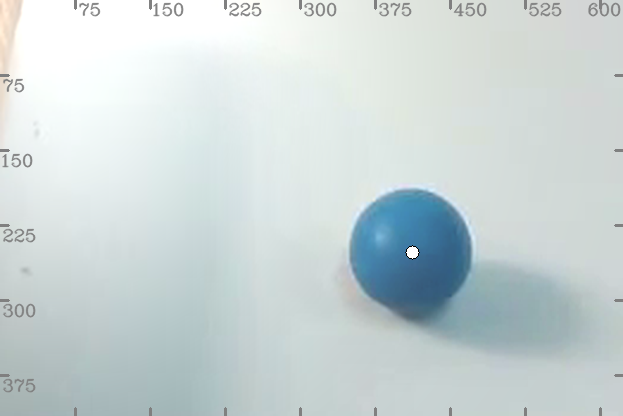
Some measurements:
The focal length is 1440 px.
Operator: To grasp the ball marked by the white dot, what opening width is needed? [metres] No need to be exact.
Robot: Roughly 0.04 m
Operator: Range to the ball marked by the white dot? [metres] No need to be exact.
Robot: Roughly 0.49 m
